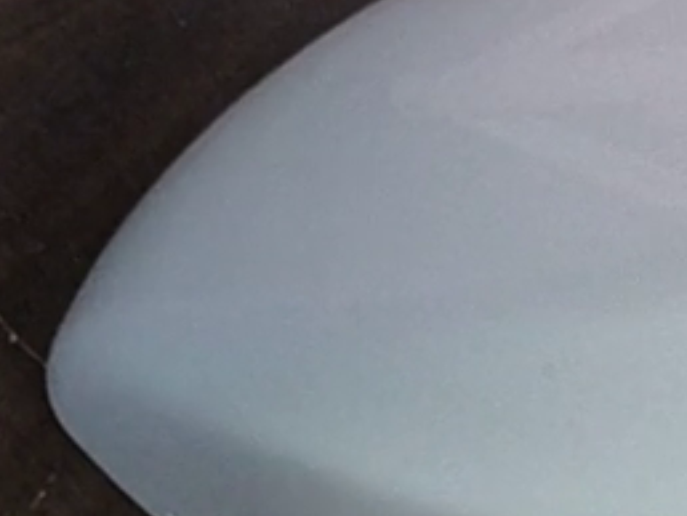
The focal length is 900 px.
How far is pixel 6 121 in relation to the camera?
6.59 inches

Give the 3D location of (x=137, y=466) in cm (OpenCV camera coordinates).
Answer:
(-3.4, 3.5, 14.3)

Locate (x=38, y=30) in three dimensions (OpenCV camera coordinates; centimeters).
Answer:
(-6.3, -4.7, 17.5)

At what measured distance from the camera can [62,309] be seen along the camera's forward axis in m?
0.163

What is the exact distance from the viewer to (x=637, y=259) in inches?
2.65

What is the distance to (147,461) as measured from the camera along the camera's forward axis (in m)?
0.137

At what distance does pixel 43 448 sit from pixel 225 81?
3.37 inches

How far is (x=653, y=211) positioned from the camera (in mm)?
67

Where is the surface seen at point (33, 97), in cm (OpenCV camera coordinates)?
(-6.2, -3.2, 17.1)

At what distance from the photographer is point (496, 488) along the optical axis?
0.087 meters

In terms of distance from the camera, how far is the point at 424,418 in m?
0.087

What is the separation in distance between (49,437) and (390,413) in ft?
0.295

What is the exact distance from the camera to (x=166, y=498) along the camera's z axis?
0.144m

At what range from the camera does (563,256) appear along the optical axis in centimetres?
7.2
